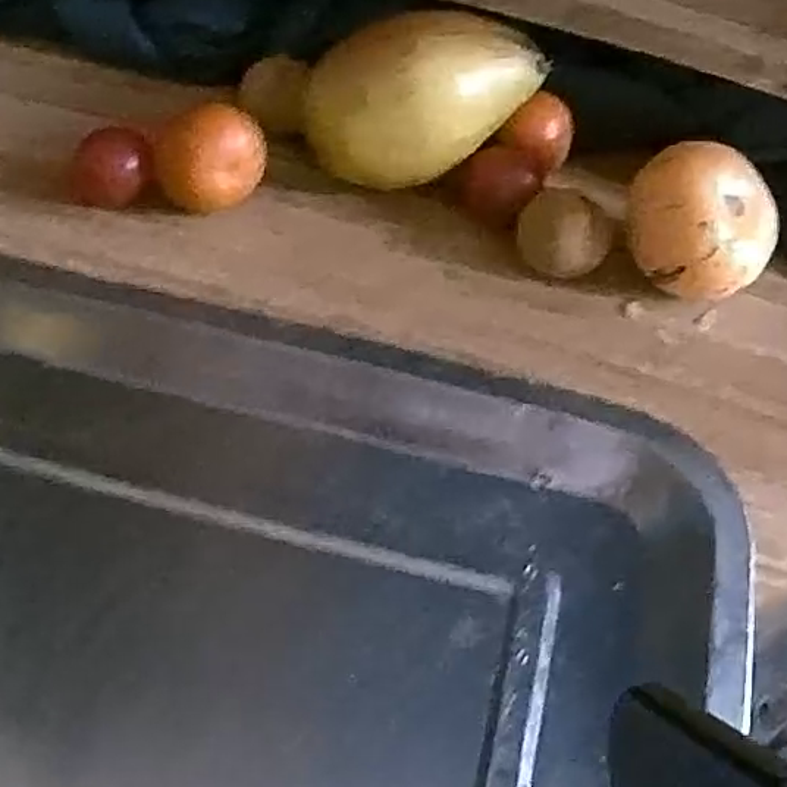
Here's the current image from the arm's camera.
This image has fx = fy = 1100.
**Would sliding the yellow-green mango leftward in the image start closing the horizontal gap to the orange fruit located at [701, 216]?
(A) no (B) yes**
A

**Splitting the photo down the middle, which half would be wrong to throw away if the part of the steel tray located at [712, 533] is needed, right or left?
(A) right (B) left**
A

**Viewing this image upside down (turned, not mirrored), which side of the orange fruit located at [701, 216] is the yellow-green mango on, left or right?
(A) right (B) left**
A

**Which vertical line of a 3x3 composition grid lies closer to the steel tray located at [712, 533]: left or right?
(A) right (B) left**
A

